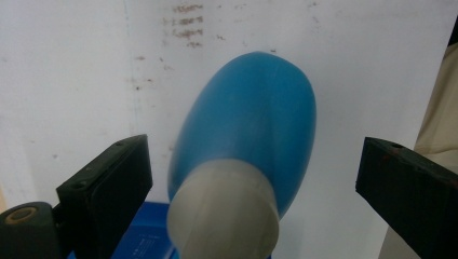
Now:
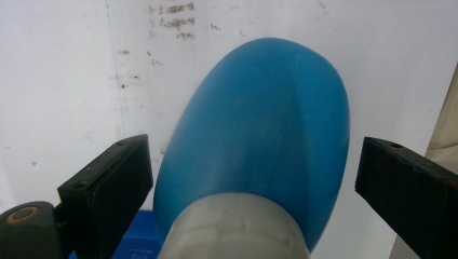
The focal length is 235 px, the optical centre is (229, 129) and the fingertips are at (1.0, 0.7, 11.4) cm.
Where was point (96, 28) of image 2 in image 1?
[116, 37]
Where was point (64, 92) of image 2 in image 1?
[85, 92]
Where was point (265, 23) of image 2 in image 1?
[265, 34]
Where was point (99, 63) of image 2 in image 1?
[118, 67]
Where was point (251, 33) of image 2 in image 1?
[252, 44]
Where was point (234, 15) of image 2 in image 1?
[238, 27]
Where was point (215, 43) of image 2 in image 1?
[220, 52]
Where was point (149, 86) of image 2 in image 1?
[161, 89]
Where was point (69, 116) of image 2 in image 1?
[88, 113]
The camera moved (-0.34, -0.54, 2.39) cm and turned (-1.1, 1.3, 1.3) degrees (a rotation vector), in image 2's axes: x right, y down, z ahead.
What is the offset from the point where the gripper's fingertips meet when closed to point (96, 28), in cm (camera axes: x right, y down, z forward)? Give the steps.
In image 1: (116, 37)
Lens distortion: small
Without the rotation = (116, 37) rotated by (1.1, -1.3, -1.3) degrees = (106, 33)
Shift in x = 106 - 96 = 10 px
Pixels from centre = 106 - 229 = -123 px
Depth = (focal length · move right - pixels from centre · move ahead) / shift = (235 · (-0.34) - (-123) · 2.39) / 10 = (-79.9 - (-293.97)) / 10 = 214.07 / 10 = 21.4 cm
Right of the camera = (x - centre x) · depth / focal length = (96 - 229) · 21.4 / 235 = -12.1 cm
Down from the camera = (y - centre y) · depth / focal length = (28 - 129) · 21.4 / 235 = -9.2 cm
From the fingertips = (right, down, depth) - fingertips = (-12.1, -9.2, 21.4) - (1.0, 0.7, 11.4) = (-13.1, -9.9, 10.0) cm
Between the fingers? no
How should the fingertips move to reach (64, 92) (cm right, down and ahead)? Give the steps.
In image 1: (85, 92)
Lens distortion: small
Without the rotation = (85, 92) rotated by (1.1, -1.3, -1.3) degrees = (76, 90)
Shift in x = 76 - 64 = 12 px
Pixels from centre = 76 - 229 = -153 px
Depth = (focal length · move right - pixels from centre · move ahead) / shift = (235 · (-0.34) - (-153) · 2.39) / 12 = (-79.9 - (-365.67)) / 12 = 285.77 / 12 = 23.8 cm
Right of the camera ≈ -16.9 cm
Down from the camera ≈ -3.9 cm
From the fingertips = (right, down, depth) - fingertips = (-16.9, -3.9, 23.8) - (1.0, 0.7, 11.4) = (-17.9, -4.6, 12.4) cm
Between the fingers? no
